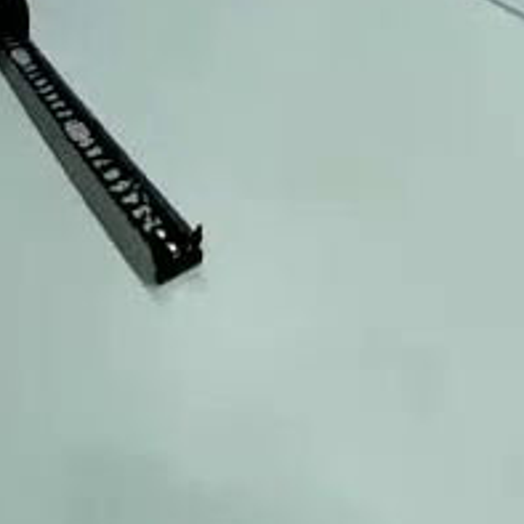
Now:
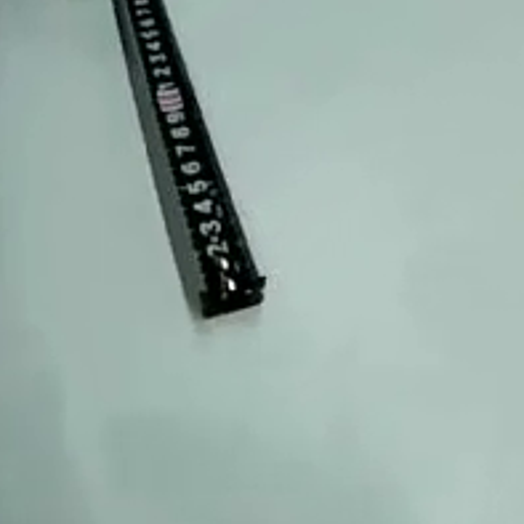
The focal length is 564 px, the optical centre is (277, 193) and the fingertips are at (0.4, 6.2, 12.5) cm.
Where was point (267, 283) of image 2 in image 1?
[202, 238]
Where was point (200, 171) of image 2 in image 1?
[120, 174]
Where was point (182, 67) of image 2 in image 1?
[82, 107]
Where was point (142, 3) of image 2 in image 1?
[32, 69]
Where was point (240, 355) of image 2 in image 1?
[194, 311]
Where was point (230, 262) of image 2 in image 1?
[166, 231]
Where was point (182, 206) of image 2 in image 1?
[112, 201]
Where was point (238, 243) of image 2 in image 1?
[169, 214]
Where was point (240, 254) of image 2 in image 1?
[174, 222]
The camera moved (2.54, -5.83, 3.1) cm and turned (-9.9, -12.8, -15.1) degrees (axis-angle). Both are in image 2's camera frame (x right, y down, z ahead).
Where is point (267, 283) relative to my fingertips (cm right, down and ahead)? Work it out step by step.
In image 1: (202, 238)
Lens distortion: small
Without the rotation = (202, 238) rotated by (9.9, 12.8, 15.1) degrees = (331, 137)
Parallax in y = 137 - 283 = -146 px
Pixels from centre = 137 - 193 = -56 px
Depth = (focal length * move down - pixels from centre * move ahead) / parallax = (564 * (-5.83) - (-56) * 3.1) / (-146) = (-3288.12 - (-173.6)) / (-146) = -3114.52 / (-146) = 21.3 cm
Right of the camera = (x - centre x) * depth / focal length = (267 - 277) * 21.3 / 564 = -0.4 cm
Down from the camera = (y - centre y) * depth / focal length = (283 - 193) * 21.3 / 564 = 3.4 cm
From the fingertips = (right, down, depth) - fingertips = (-0.4, 3.4, 21.3) - (0.4, 6.2, 12.5) = (-0.8, -2.8, 8.8) cm
Is that point where the fingertips would close? no
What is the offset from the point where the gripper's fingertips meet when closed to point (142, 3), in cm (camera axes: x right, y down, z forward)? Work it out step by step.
In image 1: (32, 69)
Lens distortion: too large to triangulate
Depth ≈ 29.0 cm
Right of the camera ≈ -7.4 cm
Down from the camera ≈ -10.4 cm
From the fingertips = (right, down, depth) - fingertips = (-7.4, -10.4, 29.0) - (0.4, 6.2, 12.5) = (-7.8, -16.6, 16.5) cm
Is that point where the fingertips would close? no
